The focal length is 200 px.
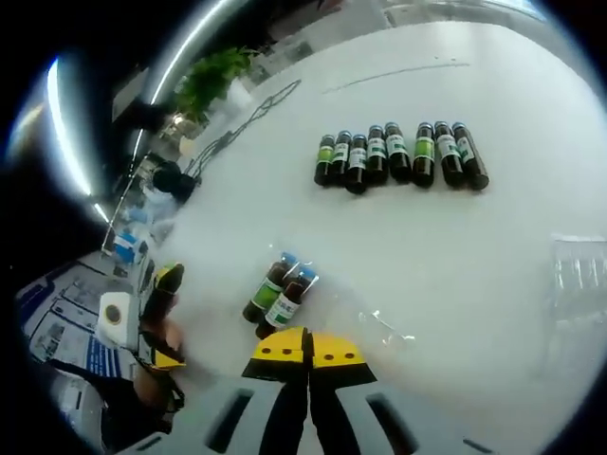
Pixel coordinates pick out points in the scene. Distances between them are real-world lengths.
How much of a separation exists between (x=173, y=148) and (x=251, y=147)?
5.825 meters

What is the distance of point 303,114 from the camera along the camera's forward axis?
321 mm

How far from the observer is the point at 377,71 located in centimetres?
27.6

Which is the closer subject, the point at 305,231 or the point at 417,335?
the point at 417,335

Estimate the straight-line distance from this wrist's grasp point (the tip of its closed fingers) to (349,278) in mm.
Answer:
32

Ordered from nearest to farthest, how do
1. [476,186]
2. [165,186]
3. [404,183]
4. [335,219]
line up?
[476,186] < [404,183] < [335,219] < [165,186]

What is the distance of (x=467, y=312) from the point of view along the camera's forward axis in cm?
8.9

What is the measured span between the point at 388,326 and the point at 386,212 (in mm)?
86

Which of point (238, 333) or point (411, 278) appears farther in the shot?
point (238, 333)

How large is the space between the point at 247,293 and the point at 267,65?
15.325ft

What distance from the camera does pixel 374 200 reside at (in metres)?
0.163

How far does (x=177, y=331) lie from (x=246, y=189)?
0.255 m

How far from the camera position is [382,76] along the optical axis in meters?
0.258

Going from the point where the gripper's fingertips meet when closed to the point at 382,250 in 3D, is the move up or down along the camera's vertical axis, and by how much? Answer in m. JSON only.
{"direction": "up", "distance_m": 0.043}

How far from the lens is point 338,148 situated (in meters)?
0.191

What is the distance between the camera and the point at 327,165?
19.1 centimetres

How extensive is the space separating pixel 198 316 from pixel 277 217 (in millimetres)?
184

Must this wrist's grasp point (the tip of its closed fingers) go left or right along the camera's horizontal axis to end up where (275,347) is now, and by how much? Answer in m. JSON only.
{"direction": "left", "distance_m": 0.030}

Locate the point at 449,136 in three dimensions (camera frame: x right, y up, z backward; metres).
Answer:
(0.113, 0.081, -0.127)

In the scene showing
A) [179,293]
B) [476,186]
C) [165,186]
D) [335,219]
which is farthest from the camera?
[165,186]

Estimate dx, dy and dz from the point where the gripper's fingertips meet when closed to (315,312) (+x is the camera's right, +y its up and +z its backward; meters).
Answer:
(-0.011, -0.006, -0.019)

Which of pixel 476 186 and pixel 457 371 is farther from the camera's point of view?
pixel 476 186

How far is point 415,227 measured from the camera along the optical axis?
133 mm

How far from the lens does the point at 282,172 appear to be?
10.22 inches

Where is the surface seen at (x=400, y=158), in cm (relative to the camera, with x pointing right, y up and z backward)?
(7.1, 6.1, -14.6)

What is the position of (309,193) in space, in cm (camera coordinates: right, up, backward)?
(-0.5, 4.2, -21.0)

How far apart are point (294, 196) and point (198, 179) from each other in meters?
0.415
